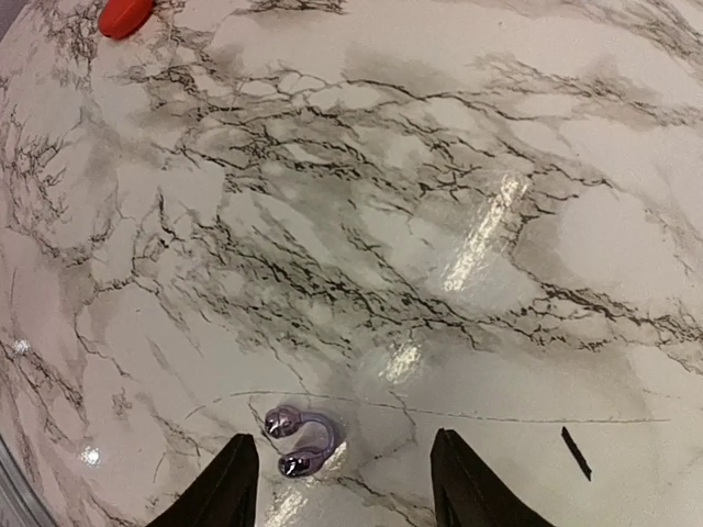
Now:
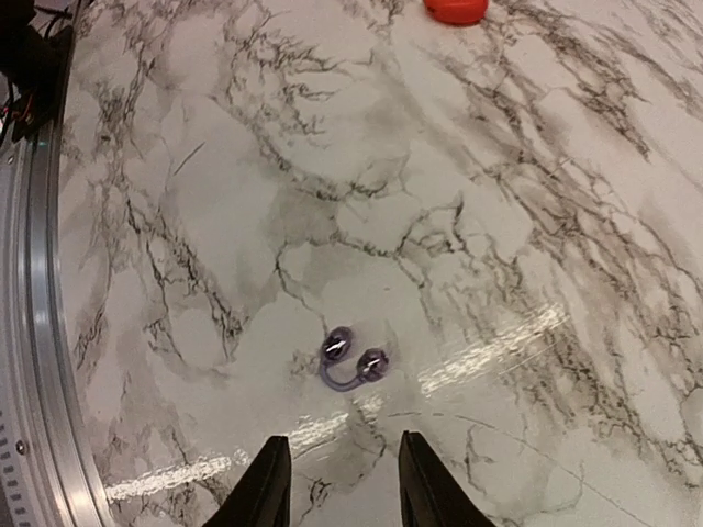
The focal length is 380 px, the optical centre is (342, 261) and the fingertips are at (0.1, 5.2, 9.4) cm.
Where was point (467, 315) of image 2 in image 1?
[198, 297]
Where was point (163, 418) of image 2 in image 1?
[82, 490]
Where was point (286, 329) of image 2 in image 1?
[100, 382]
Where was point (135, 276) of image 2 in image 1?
[24, 394]
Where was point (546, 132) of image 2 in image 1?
[219, 70]
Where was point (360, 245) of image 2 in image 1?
[111, 285]
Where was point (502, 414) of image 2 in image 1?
[271, 374]
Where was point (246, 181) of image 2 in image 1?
[42, 281]
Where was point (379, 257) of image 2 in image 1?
[124, 287]
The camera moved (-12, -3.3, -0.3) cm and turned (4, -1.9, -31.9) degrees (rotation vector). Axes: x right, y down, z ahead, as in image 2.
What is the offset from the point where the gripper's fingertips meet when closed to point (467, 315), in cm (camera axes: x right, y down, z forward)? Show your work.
Match in image 1: (198, 297)
Lens distortion: small
Corrected for the turn = (198, 297) rotated by (-4, 1.9, 31.9) degrees = (207, 244)
Disparity in x = 207 - 467 = -260 px
Pixels from centre = 207 - 342 = -135 px
Depth = (focal length * move right - pixels from centre * move ahead) / disparity = (380 * (-12) - (-135) * (-0.3)) / (-260) = (-4560 - 40.5) / (-260) = -4600.5 / (-260) = 17.7 cm
Right of the camera: about 6.1 cm
Down from the camera: about 2.7 cm
Offset = (right, down, depth) - fingertips = (6.1, 2.7, 17.7) - (0.1, 5.2, 9.4) = (6.0, -2.5, 8.3) cm
Between the fingers? no
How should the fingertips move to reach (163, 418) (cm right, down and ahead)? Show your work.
Match in image 1: (82, 490)
Lens distortion: too large to triangulate
Estimated depth: about 17.3 cm
Right of the camera: about -9.4 cm
Down from the camera: about 8.3 cm
Offset = (right, down, depth) - fingertips = (-9.4, 8.3, 17.3) - (0.1, 5.2, 9.4) = (-9.5, 3.1, 7.9) cm
Between the fingers? no
